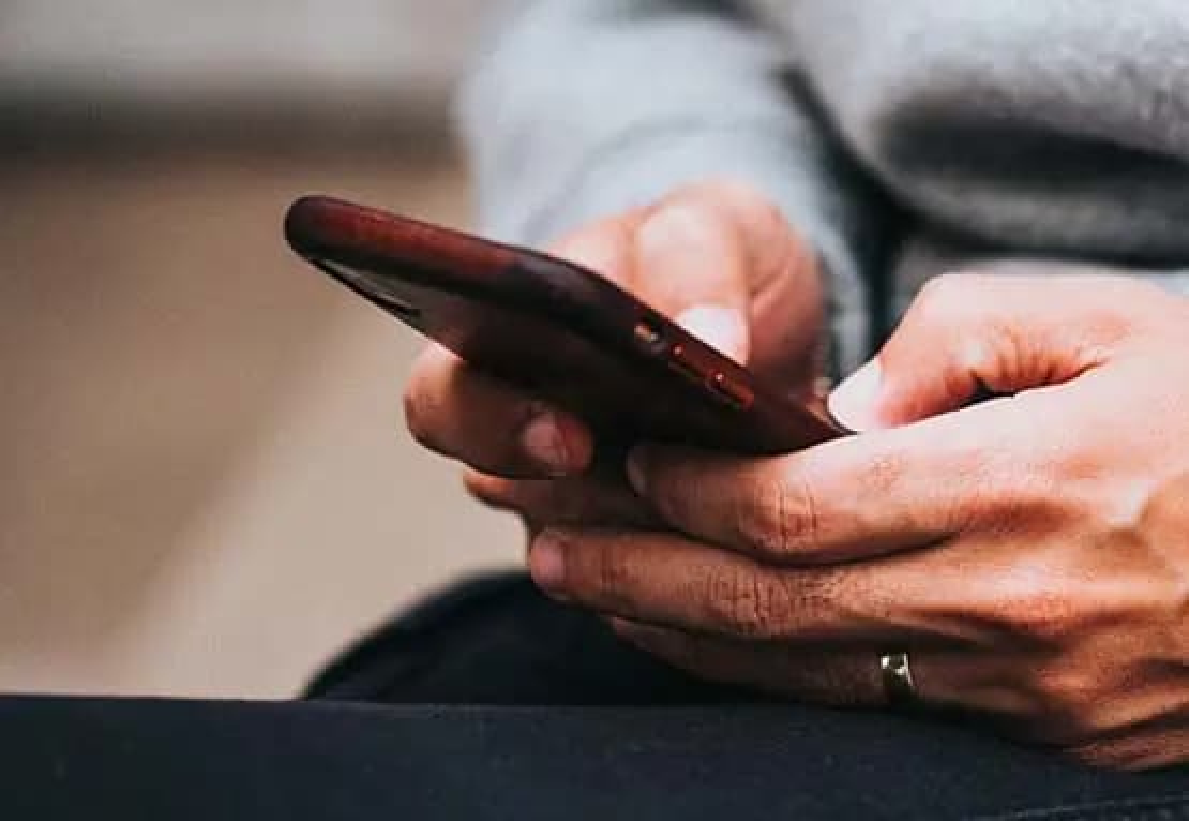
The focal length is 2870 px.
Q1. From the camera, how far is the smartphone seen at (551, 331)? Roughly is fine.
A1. The smartphone seen at (551, 331) sits about 0.56 meters away.

